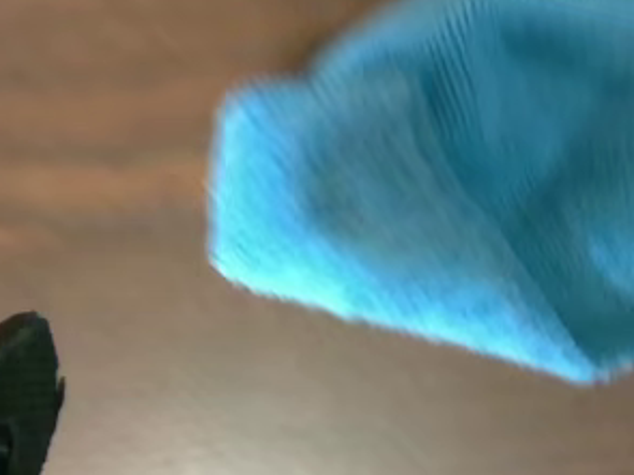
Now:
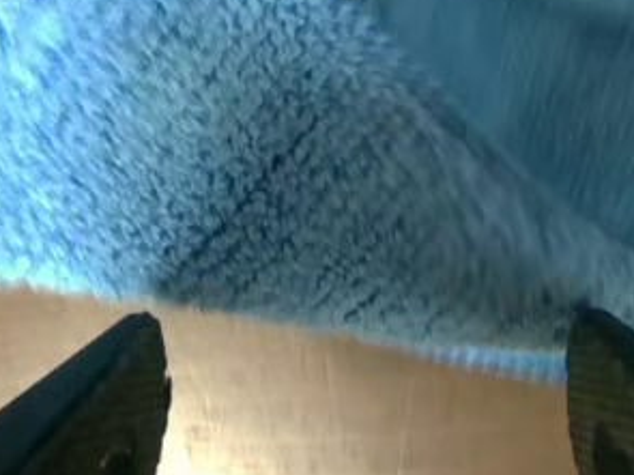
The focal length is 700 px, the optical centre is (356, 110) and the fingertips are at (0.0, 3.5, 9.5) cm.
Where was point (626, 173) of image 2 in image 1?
out of view
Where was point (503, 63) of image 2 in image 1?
[553, 114]
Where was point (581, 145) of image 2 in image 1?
[612, 160]
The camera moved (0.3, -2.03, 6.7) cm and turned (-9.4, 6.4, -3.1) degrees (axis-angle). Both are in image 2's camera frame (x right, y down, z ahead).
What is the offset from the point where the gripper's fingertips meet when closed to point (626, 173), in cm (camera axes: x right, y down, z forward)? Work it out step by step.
Match in image 1: out of view, so can't triangulate
Estimated depth: about 12.4 cm
Right of the camera = (x - centre x) * depth / focal length = (626 - 356) * 12.4 / 700 = 4.8 cm
Down from the camera = (y - centre y) * depth / focal length = (173 - 110) * 12.4 / 700 = 1.1 cm
From the fingertips = (right, down, depth) - fingertips = (4.8, 1.1, 12.4) - (0.0, 3.5, 9.5) = (4.8, -2.4, 2.9) cm
Between the fingers? no
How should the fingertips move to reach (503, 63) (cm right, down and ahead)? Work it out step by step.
Match in image 1: (553, 114)
Lens distortion: small
Without the rotation = (553, 114) rotated by (9.4, -6.4, 3.1) degrees = (475, 8)
Shift in y = 8 - 63 = -55 px
Pixels from centre = 8 - 110 = -102 px
Depth = (focal length * move down - pixels from centre * move ahead) / shift = (700 * (-2.03) - (-102) * 6.7) / (-55) = (-1421 - (-683.4)) / (-55) = -737.6 / (-55) = 13.4 cm
Right of the camera = (x - centre x) * depth / focal length = (503 - 356) * 13.4 / 700 = 2.8 cm
Down from the camera = (y - centre y) * depth / focal length = (63 - 110) * 13.4 / 700 = -0.9 cm
From the fingertips = (right, down, depth) - fingertips = (2.8, -0.9, 13.4) - (0.0, 3.5, 9.5) = (2.8, -4.4, 3.9) cm
Between the fingers? no
